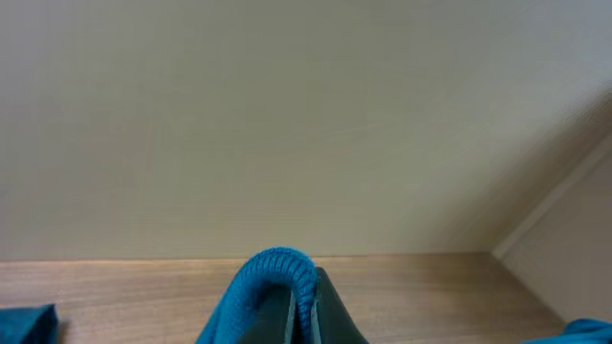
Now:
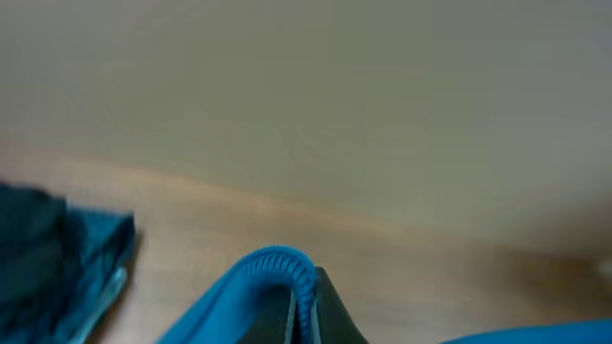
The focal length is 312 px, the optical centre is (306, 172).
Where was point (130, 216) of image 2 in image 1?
[50, 307]
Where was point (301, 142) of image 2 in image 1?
[218, 200]
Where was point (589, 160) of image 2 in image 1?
[449, 169]
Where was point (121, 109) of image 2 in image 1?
[31, 201]
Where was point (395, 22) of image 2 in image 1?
[272, 92]
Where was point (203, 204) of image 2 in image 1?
[131, 278]
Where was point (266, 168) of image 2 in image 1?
[190, 230]
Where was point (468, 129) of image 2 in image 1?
[354, 162]
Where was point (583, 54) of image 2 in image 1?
[413, 96]
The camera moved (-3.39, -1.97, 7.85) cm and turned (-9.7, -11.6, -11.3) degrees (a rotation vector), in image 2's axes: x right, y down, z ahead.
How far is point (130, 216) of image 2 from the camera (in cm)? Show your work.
In image 1: (50, 307)
Lens distortion: small
With the camera's turn undone = (50, 307) rotated by (9.7, 11.6, 11.3) degrees = (137, 198)
Shift in y = 198 - 216 = -18 px
Pixels from centre = 198 - 172 = 26 px
Depth = (focal length · move down - pixels from centre · move ahead) / shift = (312 · (-1.97) - 26 · 7.85) / (-18) = (-614.64 - 204.1) / (-18) = -818.74 / (-18) = 45.5 cm
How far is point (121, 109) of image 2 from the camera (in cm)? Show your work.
In image 1: (31, 201)
Lens distortion: small
With the camera's turn undone = (31, 201) rotated by (9.7, 11.6, 11.3) degrees = (129, 106)
Shift in x = 129 - 121 = 8 px, too small to triangulate
Estimated depth ≈ 49.1 cm
